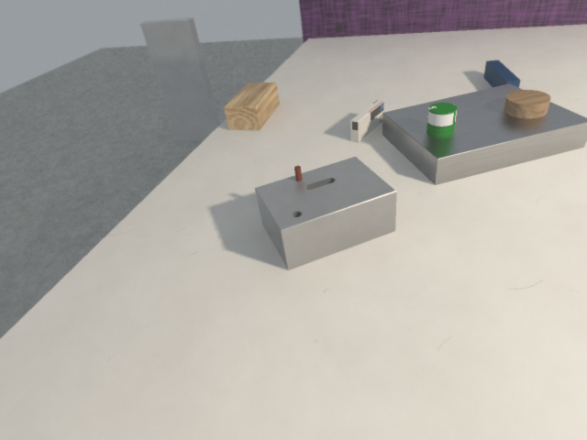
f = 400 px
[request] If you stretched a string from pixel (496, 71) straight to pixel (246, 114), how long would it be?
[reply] 314 millimeters
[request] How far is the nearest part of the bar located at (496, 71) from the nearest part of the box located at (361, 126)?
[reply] 147 millimeters
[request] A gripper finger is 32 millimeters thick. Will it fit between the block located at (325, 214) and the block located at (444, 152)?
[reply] yes
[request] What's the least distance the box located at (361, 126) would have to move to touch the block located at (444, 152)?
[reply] 15 millimeters
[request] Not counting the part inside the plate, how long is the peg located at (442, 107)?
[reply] 24 millimeters
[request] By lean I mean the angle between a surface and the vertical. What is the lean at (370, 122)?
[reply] 0 degrees
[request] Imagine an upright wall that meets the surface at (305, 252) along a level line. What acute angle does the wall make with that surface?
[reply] 0 degrees
